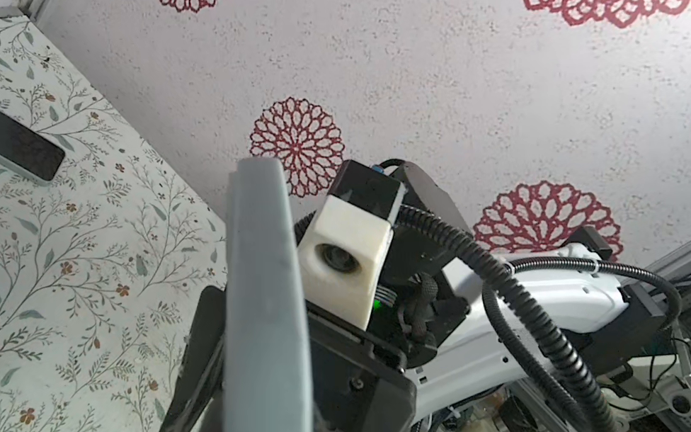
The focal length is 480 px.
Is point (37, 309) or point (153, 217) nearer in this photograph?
point (37, 309)

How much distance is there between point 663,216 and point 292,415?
87.3cm

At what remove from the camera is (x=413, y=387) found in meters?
0.255

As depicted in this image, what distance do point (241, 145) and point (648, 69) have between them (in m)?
0.624

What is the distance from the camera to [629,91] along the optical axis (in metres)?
0.734

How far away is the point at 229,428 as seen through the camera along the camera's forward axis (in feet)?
0.214

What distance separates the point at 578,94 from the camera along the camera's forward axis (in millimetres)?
743

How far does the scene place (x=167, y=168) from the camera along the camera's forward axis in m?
0.777

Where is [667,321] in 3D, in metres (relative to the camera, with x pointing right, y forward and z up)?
(0.283, 0.498, -0.083)

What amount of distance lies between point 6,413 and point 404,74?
2.128 feet

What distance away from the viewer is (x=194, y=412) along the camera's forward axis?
21.0 cm

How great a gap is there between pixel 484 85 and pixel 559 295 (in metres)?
0.386

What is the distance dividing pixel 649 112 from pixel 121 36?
2.786 feet

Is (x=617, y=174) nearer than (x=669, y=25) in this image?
No

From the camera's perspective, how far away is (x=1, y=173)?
1.735 feet

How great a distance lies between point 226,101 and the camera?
0.812 meters

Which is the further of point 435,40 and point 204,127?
point 204,127

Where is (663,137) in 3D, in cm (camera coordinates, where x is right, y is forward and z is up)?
(44.2, 75.5, 11.2)

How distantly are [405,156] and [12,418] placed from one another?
623mm

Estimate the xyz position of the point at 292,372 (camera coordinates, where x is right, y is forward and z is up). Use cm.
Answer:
(-0.8, 6.9, -2.0)

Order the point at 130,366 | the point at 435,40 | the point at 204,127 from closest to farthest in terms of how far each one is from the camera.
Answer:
the point at 130,366
the point at 435,40
the point at 204,127

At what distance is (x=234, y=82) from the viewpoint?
0.796 meters

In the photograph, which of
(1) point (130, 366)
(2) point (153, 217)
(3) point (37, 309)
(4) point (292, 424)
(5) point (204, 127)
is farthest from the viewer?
(5) point (204, 127)
